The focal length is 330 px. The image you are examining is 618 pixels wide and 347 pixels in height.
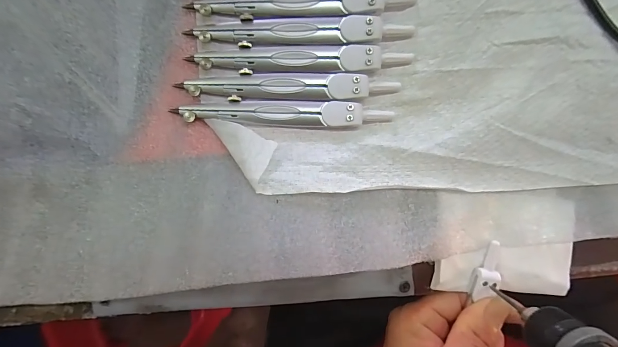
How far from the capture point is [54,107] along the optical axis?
0.632 feet

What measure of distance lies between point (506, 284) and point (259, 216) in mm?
166

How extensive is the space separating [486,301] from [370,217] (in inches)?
3.68

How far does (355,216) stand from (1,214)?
0.700 ft

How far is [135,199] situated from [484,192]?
0.688ft

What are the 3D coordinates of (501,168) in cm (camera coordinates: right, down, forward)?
(11.8, -0.3, 20.0)

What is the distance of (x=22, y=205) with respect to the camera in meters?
0.197

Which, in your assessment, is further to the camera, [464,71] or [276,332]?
[276,332]

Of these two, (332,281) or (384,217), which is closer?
(384,217)

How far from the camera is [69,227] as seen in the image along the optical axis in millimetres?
193

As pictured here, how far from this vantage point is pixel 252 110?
19.4cm

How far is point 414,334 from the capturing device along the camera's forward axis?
0.652 ft

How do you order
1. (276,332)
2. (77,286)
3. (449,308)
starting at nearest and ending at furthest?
(77,286)
(449,308)
(276,332)

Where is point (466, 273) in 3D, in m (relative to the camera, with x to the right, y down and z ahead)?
(0.101, 0.064, 0.209)

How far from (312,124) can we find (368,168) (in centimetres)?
4.2

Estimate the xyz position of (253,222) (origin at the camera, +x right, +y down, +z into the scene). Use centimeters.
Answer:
(-2.9, 2.6, 16.9)

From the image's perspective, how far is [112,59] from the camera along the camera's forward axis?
0.192 meters

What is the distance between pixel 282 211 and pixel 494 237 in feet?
0.448

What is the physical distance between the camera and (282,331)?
38.8cm

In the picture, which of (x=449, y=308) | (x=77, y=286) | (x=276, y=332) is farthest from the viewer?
(x=276, y=332)

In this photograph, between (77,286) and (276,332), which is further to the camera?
(276,332)

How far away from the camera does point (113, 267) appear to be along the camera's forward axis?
0.184 metres

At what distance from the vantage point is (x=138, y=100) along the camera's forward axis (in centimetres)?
19.6
